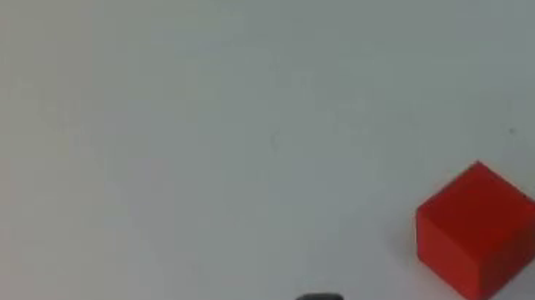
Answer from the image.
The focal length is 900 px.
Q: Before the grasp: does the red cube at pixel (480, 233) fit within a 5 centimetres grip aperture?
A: no
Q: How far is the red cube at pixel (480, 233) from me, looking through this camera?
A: 46.3 centimetres
